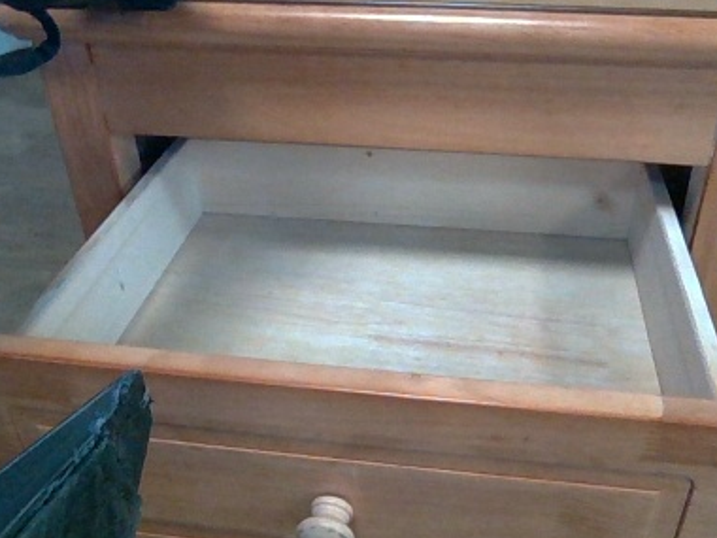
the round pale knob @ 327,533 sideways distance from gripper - left 3.2 centimeters
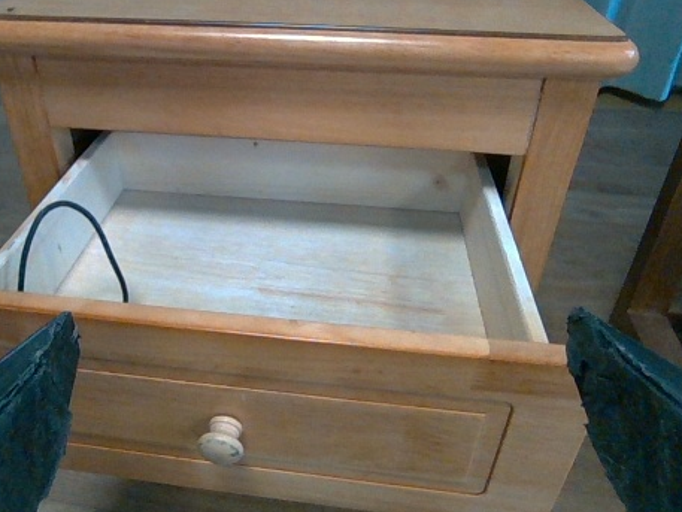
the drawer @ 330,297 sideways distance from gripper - right 4.3 centimeters
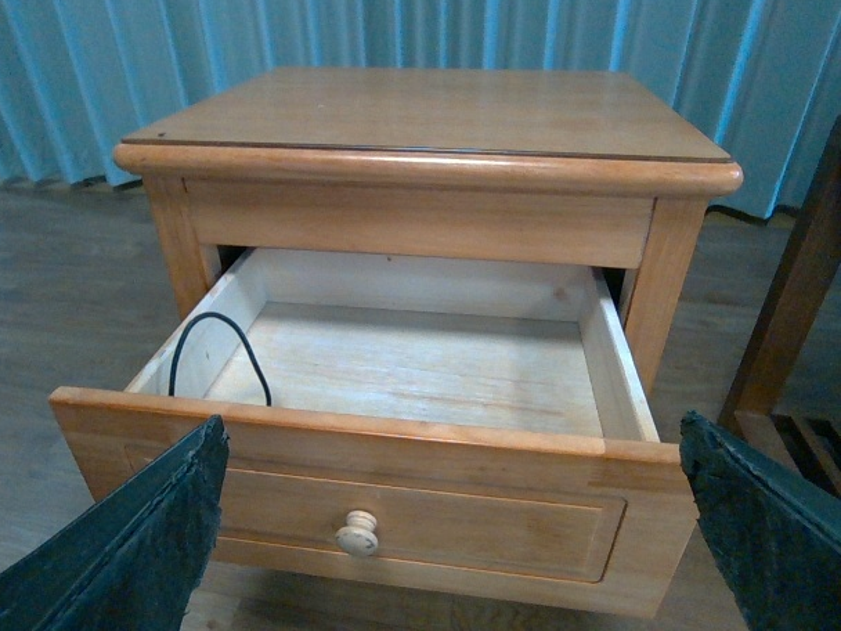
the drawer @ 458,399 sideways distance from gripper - right 4.1 centimeters
